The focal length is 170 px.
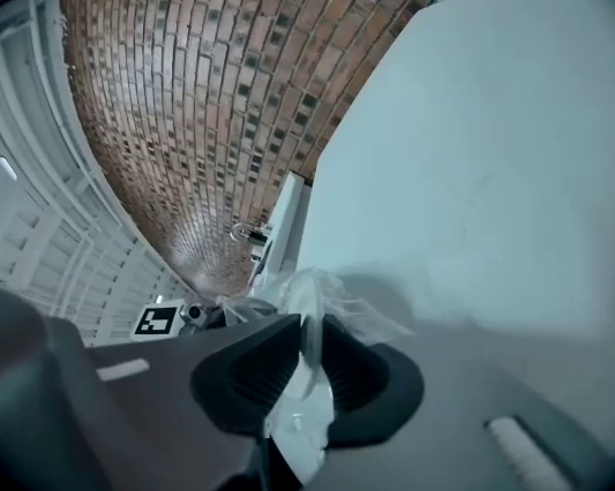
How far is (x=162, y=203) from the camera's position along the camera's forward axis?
1207mm

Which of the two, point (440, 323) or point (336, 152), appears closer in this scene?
point (440, 323)

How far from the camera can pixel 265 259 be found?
0.62 metres

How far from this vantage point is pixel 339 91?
1.471 feet

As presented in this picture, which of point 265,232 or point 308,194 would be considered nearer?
point 308,194

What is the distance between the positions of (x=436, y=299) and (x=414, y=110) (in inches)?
8.36

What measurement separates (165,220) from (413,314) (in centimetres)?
202.6

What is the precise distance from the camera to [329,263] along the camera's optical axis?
0.25 meters

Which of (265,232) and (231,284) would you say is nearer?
(265,232)

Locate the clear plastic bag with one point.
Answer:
[316,289]

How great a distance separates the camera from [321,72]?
400mm

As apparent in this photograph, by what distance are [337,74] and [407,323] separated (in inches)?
26.16

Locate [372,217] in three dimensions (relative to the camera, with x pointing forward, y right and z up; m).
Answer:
(0.186, 0.073, 0.031)

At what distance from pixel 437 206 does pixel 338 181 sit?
0.25 m

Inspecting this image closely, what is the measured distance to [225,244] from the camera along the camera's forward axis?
1.66m

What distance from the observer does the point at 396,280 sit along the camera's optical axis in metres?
0.13

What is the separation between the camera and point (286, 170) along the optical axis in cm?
78.2

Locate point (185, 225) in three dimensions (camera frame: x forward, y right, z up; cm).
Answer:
(146.0, -115.6, 17.1)
